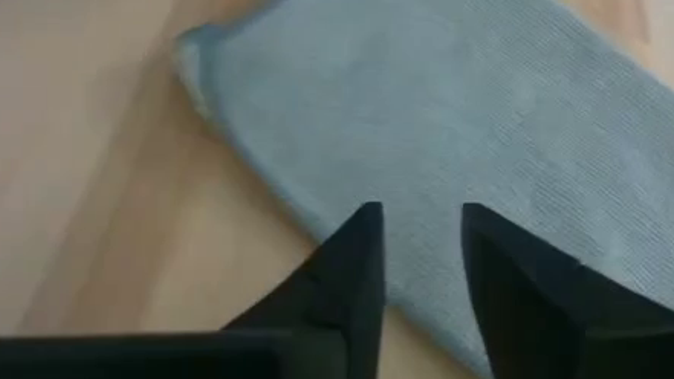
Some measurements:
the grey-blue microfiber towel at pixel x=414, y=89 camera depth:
0.189 meters
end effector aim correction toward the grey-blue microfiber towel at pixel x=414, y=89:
Left 0.001 meters; up 0.008 meters
